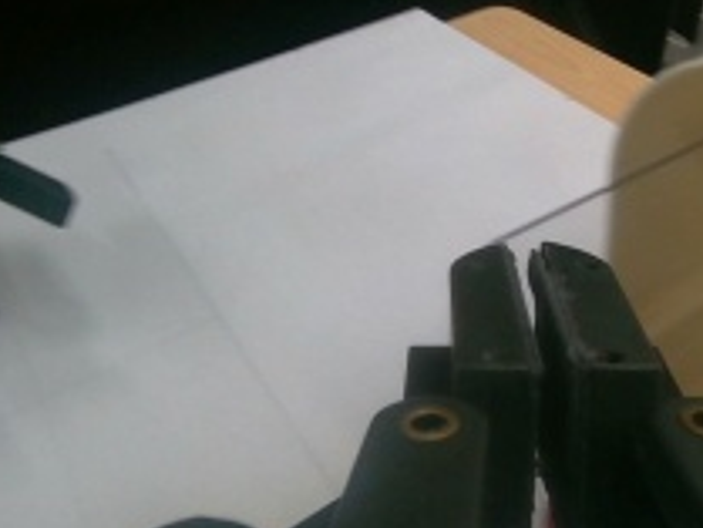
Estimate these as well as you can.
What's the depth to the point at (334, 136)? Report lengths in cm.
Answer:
about 51.5 cm
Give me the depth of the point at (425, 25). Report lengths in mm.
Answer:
about 622 mm
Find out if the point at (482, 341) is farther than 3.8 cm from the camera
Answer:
yes
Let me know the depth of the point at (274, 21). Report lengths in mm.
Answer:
about 1127 mm
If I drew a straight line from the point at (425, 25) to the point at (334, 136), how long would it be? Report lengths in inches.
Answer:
about 6.9 in
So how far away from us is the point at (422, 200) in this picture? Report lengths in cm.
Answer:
about 45.4 cm
